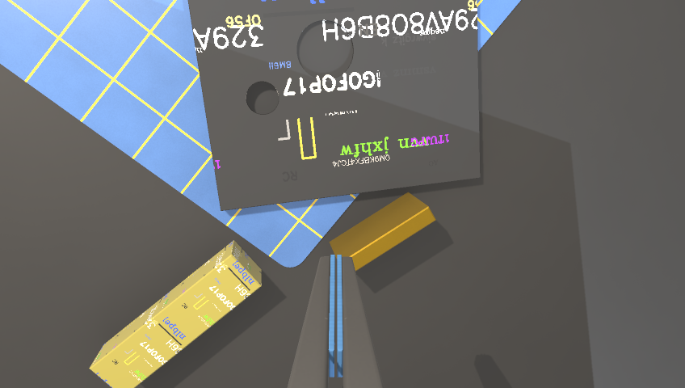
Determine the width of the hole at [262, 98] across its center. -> 0.9 inches.
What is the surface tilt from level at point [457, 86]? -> 0°.
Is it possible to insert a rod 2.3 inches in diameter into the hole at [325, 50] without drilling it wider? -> No.
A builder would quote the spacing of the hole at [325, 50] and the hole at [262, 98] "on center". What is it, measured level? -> 2.0 inches.
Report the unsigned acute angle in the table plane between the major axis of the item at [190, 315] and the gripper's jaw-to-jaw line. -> 38°.
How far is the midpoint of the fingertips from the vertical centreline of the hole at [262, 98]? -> 1.9 inches.
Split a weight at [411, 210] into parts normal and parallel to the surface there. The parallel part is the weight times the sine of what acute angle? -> 90°.
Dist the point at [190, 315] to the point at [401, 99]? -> 8.0 inches.
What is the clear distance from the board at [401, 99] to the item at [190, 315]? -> 1.0 inches.
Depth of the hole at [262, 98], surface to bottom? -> 0.4 inches.
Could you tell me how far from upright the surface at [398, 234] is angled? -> 90°.
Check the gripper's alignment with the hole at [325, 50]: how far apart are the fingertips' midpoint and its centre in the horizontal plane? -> 3.1 inches.
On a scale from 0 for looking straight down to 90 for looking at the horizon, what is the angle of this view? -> 16°.
